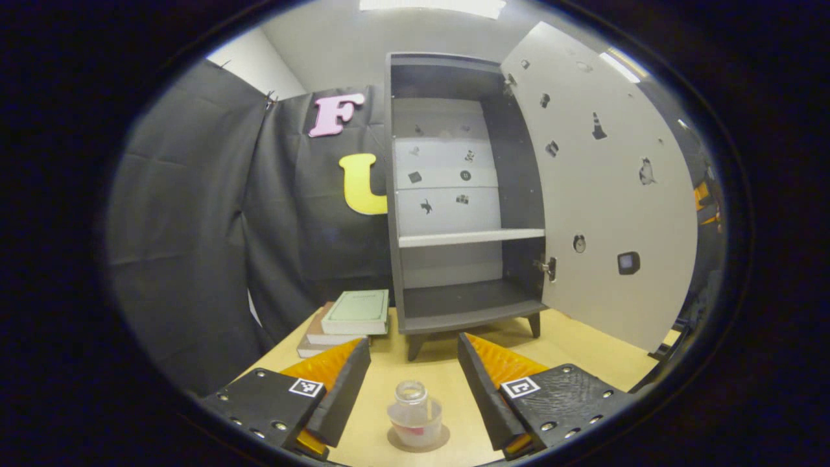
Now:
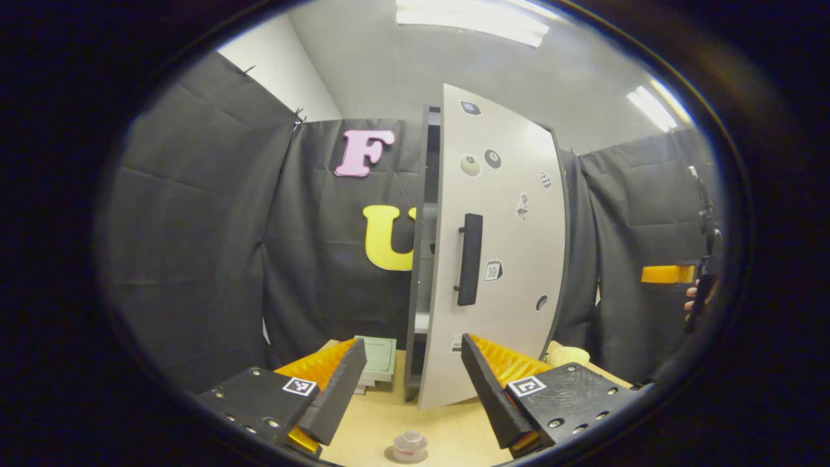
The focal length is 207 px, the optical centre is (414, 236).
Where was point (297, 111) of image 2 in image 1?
[269, 94]
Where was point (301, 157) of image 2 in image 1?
[275, 128]
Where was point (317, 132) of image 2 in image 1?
[289, 106]
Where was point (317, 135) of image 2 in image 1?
[289, 108]
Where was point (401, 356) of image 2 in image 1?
[394, 310]
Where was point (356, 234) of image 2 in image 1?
[334, 184]
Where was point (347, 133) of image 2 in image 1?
[319, 101]
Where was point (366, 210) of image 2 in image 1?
[342, 161]
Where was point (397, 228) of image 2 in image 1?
[374, 172]
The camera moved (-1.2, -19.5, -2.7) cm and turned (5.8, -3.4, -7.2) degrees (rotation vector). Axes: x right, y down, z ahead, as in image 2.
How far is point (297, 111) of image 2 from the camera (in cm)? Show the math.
Same point in image 1: (269, 94)
Lens distortion: too large to triangulate
Estimated depth ≈ 102.0 cm
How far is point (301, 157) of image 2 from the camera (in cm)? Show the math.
Same point in image 1: (275, 128)
Lens distortion: too large to triangulate
Estimated depth ≈ 95.9 cm
